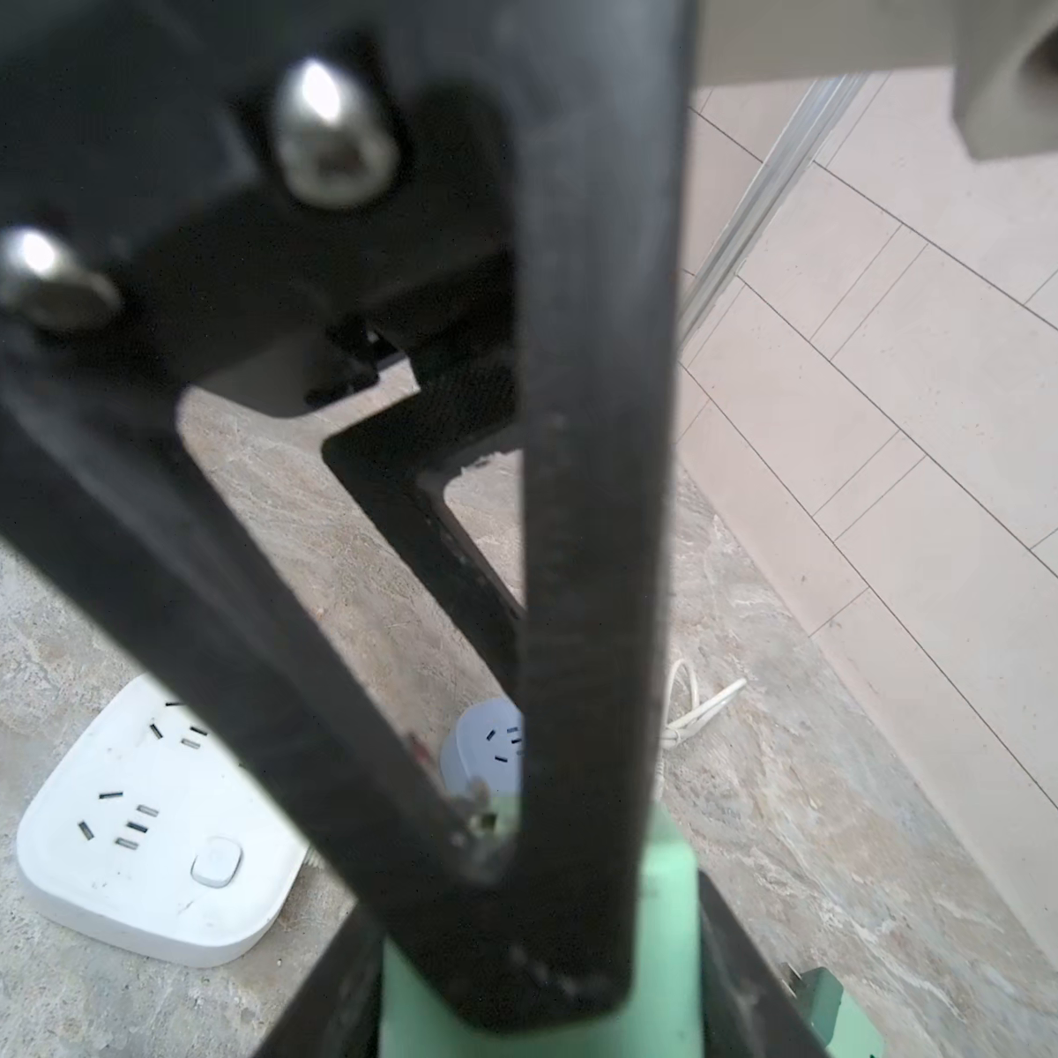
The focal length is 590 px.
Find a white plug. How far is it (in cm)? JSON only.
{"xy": [160, 853], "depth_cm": 22.3}
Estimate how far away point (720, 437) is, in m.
0.783
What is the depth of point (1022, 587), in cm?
53.5
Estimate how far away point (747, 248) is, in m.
0.752
